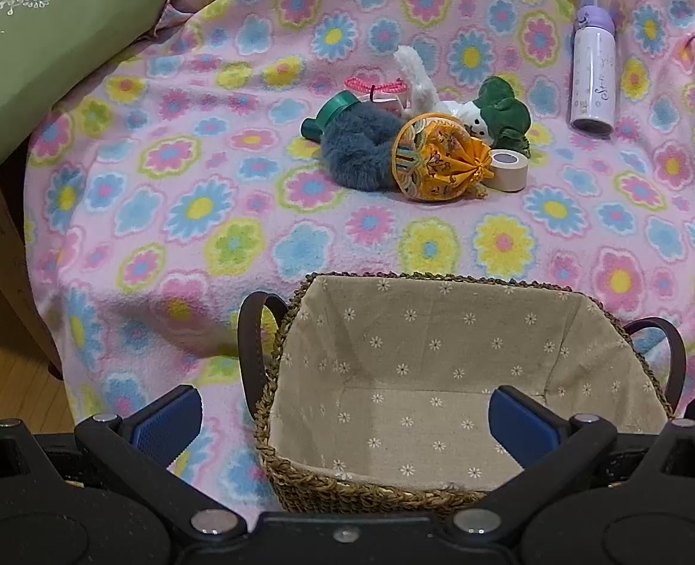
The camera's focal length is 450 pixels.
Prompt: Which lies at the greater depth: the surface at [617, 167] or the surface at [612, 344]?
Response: The surface at [617, 167]

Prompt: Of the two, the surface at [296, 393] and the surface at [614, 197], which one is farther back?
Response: The surface at [614, 197]

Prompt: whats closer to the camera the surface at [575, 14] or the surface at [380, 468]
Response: The surface at [380, 468]

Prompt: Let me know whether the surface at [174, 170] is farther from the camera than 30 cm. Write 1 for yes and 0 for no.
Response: 1

